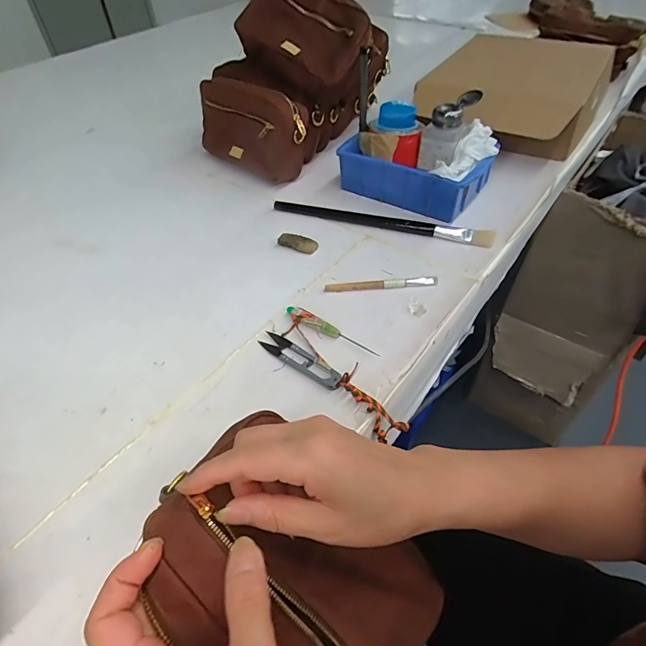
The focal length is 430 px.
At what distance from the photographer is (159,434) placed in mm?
383

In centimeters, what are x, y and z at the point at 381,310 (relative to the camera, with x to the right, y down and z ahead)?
(6.5, -1.4, 47.5)

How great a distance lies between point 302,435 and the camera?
24.0 centimetres

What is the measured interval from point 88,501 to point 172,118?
67.9 centimetres

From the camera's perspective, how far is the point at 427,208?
600 mm

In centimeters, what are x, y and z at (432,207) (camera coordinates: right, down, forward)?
(15.2, -16.0, 59.3)

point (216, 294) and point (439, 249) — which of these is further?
point (439, 249)

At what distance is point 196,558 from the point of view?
234 mm

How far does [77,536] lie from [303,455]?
224 millimetres

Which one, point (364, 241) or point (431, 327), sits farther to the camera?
point (364, 241)

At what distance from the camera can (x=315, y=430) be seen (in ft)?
0.80

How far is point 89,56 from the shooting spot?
2.477 feet

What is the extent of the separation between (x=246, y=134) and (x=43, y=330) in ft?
1.36

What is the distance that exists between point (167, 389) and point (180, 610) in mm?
221

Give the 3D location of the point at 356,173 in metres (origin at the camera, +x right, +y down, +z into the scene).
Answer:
(0.050, -0.219, 0.630)

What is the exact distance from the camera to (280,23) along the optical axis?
68.0 cm

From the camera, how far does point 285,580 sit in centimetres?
24.9

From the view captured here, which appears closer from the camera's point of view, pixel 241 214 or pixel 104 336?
pixel 104 336

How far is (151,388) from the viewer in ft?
1.37

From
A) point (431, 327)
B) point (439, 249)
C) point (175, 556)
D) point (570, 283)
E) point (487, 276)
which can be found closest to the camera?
point (175, 556)

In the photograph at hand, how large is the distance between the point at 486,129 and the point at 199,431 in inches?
21.08

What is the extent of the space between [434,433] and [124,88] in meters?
1.17

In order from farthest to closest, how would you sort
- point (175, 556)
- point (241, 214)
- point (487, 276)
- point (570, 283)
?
point (570, 283), point (241, 214), point (487, 276), point (175, 556)
